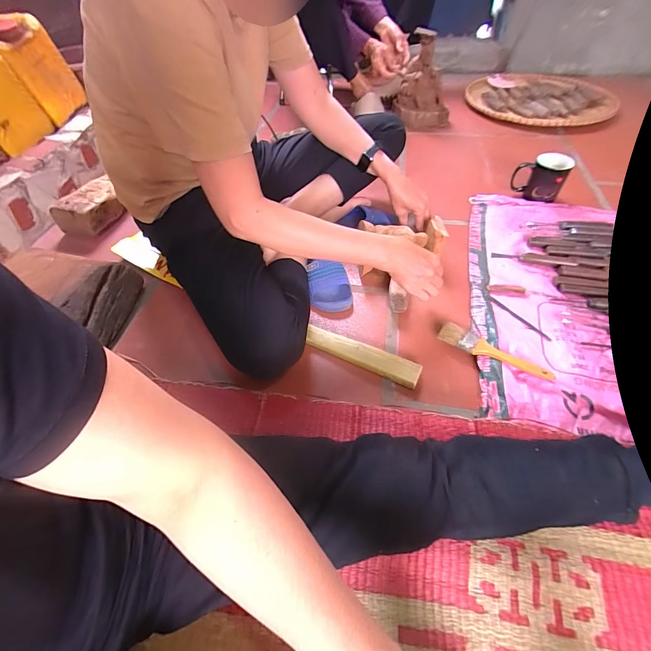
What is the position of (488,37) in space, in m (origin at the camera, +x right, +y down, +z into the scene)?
(0.688, -1.220, 1.438)

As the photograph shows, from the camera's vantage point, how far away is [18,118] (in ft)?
2.722

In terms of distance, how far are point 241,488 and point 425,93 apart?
49.58 inches

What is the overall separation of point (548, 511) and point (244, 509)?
13.75 inches

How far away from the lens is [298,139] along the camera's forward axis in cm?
76.9

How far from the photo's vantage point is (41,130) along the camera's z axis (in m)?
0.874

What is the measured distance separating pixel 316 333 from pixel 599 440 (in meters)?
0.429

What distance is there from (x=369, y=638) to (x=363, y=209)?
28.85 inches

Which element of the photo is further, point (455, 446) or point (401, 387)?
point (401, 387)

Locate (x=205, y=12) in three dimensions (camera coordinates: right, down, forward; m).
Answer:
(-0.136, -0.356, 0.387)

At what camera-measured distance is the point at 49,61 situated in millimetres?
879

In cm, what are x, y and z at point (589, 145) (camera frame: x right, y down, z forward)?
(78.1, -53.1, 100.5)

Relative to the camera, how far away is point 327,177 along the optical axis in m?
0.735

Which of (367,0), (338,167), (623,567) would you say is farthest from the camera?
(367,0)

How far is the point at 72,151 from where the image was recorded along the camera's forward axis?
897 mm

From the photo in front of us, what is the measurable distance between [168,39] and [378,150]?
1.395 ft

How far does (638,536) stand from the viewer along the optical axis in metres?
0.407

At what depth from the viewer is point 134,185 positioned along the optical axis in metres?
0.596

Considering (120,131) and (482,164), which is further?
(482,164)

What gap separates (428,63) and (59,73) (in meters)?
1.041

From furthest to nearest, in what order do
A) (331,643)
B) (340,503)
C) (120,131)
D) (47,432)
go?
(120,131), (340,503), (331,643), (47,432)

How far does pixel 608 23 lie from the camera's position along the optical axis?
1187 millimetres
